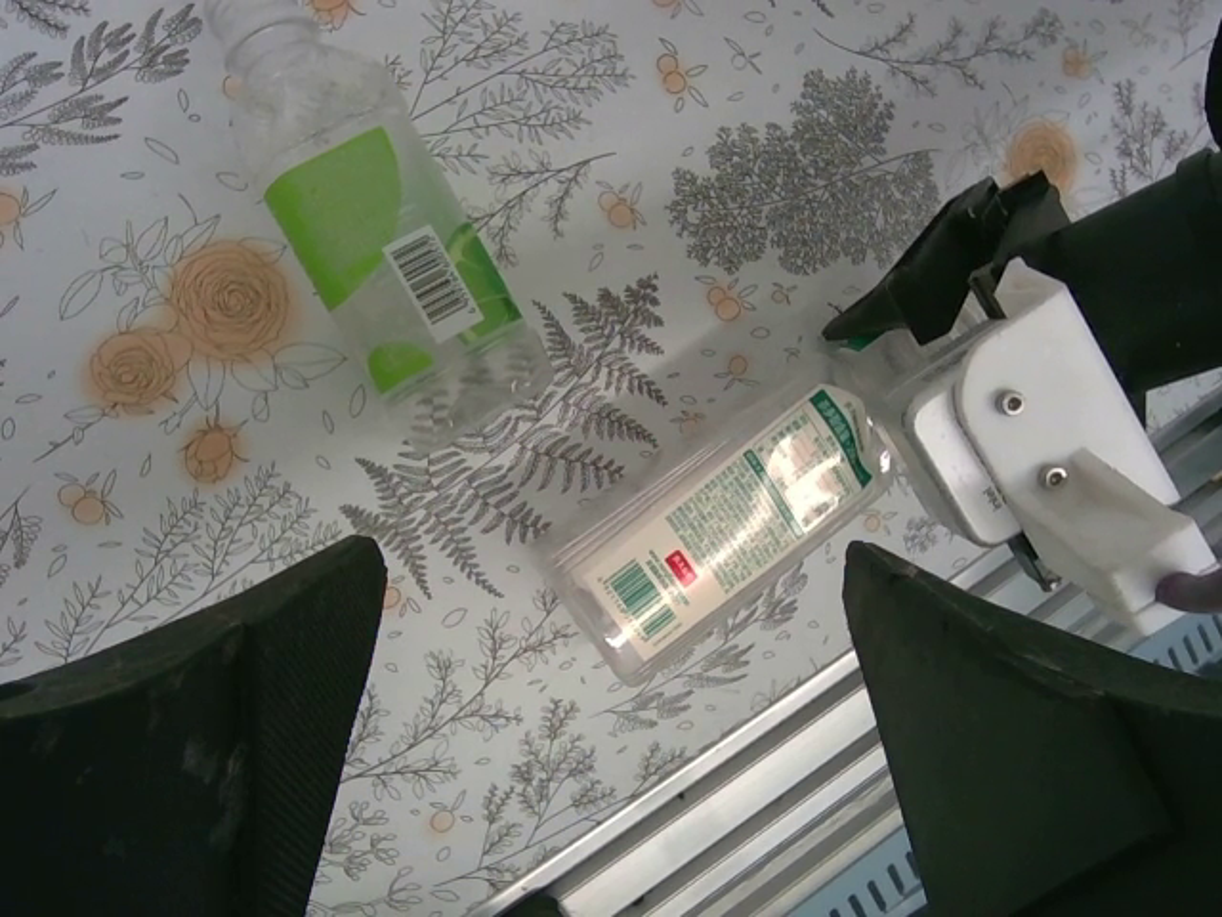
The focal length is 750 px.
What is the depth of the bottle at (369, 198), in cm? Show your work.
Physical size: about 5.2 cm
Edges: (290, 243), (434, 163)
Size in the image = sqrt((434 - 290)^2 + (243 - 163)^2) = 165 px
Distance from the camera = focal length * physical size / size in the image = 750 * 5.2 / 165 = 23.6 cm
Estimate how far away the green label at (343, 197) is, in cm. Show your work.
Physical size: about 3.7 cm
Edges: (319, 155), (381, 263)
Size in the image = sqrt((381 - 319)^2 + (263 - 155)^2) = 125 px
Distance from the camera = focal length * physical size / size in the image = 750 * 3.7 / 125 = 22.2 cm
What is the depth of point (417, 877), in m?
0.298
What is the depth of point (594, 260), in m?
0.305
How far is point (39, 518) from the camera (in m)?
0.261
